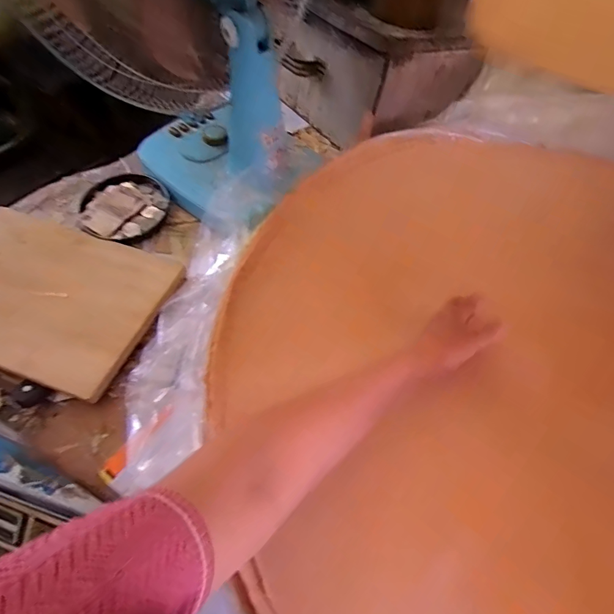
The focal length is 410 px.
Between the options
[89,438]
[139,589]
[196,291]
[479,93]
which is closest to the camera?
[139,589]

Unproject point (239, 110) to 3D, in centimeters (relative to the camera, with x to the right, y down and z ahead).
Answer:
(-9.0, -26.0, 54.2)

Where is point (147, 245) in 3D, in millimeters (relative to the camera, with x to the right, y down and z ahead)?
(-245, -95, 630)

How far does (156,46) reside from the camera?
20.68 inches

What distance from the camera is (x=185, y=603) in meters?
0.220

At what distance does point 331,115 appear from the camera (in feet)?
2.532

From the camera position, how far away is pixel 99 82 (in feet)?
1.689

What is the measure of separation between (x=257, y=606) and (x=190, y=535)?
19.2 centimetres

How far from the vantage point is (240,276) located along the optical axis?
526mm

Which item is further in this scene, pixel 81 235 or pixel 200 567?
pixel 81 235

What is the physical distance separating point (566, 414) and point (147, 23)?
73.9cm

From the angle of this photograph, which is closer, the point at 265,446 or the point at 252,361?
the point at 265,446

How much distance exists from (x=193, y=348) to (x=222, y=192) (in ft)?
0.732

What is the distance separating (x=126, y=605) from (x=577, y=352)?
623mm

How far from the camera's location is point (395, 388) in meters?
0.396

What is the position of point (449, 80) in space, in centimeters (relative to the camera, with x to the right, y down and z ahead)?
(25.4, -40.5, 73.1)

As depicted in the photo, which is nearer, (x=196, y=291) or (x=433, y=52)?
(x=196, y=291)

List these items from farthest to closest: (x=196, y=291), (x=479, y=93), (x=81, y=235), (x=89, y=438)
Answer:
(x=479, y=93) → (x=81, y=235) → (x=196, y=291) → (x=89, y=438)

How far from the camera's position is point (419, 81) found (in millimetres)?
690

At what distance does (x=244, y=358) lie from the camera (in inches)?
18.94

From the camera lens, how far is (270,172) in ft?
1.983

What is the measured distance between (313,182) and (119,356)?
1.148 feet

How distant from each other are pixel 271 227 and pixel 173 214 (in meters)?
0.193
